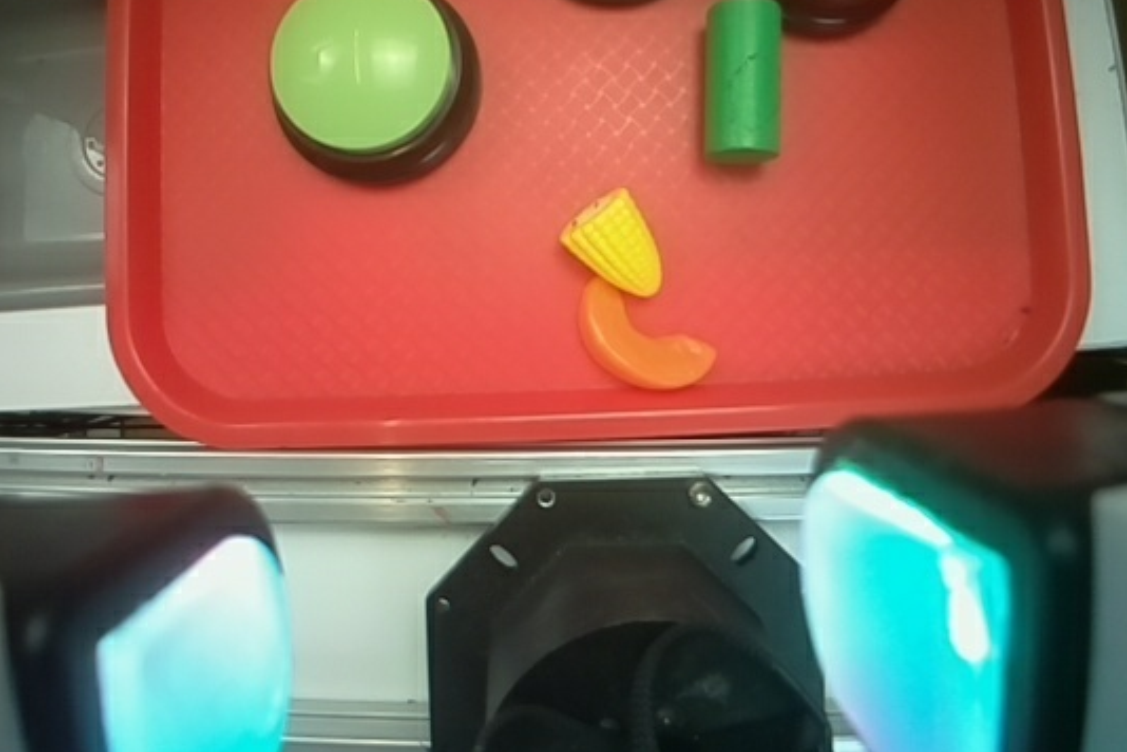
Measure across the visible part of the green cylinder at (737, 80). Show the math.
Actual size: about 2.9 cm
Opposite edges: (703, 80), (779, 80)
Size in the image = 779 - 703 = 76 px
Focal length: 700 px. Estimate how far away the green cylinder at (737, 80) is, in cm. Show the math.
Depth = focal length * actual size / size in the image = 700 * 2.9 / 76 = 26.7 cm
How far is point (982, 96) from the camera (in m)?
0.30
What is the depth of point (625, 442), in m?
0.28
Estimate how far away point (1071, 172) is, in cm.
28.3
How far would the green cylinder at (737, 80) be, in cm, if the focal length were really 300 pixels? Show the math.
Depth = focal length * actual size / size in the image = 300 * 2.9 / 76 = 11.4 cm
